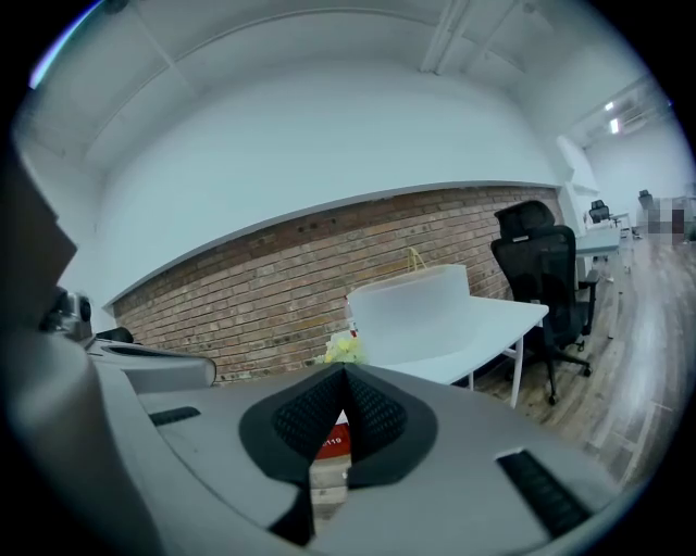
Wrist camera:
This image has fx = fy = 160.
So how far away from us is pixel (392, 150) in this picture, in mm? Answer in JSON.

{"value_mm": 770}

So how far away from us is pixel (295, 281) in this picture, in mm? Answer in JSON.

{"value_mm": 864}

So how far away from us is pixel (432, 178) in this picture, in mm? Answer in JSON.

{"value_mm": 786}

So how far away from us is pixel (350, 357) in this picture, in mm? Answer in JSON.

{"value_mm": 450}

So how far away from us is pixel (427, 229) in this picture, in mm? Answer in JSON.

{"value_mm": 925}

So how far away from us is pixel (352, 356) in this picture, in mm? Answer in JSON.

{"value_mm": 453}

